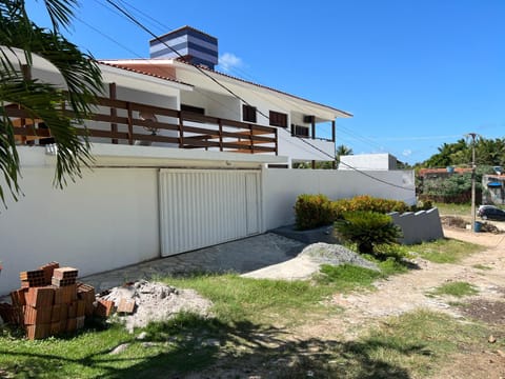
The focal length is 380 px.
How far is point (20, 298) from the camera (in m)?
5.184
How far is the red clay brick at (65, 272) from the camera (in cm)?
524.2
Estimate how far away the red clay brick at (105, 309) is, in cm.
566.0
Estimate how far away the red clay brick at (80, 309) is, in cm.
530.1
